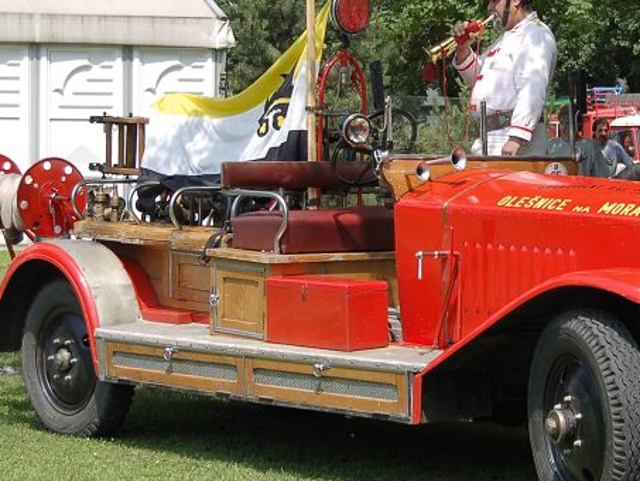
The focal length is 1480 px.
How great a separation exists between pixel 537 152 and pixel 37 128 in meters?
16.4

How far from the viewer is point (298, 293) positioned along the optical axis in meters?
7.11

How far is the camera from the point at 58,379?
27.9ft

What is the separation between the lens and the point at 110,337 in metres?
7.90

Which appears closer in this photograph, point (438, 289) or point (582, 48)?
point (438, 289)

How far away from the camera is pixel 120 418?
27.1 feet

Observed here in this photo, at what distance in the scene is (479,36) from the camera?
7431 mm

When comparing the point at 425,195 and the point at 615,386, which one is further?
the point at 425,195

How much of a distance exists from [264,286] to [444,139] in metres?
1.19

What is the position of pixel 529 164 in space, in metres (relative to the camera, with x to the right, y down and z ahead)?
(1.02, -0.37, 7.15)

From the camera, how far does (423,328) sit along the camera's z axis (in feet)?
23.1

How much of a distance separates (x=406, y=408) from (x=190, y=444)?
201 cm

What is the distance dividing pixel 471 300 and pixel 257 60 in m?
25.7

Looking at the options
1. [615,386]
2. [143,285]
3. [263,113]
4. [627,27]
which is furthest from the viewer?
[627,27]

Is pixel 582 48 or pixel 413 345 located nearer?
pixel 413 345

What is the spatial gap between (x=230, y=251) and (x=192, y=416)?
69.9 inches

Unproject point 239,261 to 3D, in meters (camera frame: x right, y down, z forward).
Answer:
(-0.40, 0.10, 7.52)

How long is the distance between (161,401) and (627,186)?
13.6 ft

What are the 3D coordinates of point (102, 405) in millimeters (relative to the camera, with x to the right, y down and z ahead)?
(-1175, 890, 8193)

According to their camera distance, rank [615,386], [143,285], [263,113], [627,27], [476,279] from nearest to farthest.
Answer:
[615,386] < [476,279] < [143,285] < [263,113] < [627,27]

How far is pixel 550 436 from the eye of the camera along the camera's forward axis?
6.01m

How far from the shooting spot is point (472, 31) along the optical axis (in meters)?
7.36

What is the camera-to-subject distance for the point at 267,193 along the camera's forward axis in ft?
24.2
